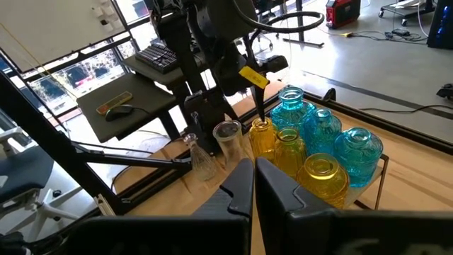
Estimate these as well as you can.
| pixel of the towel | Not visible |
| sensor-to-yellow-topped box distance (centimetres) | Not in frame |
| yellow tag pixel | (253, 75) |
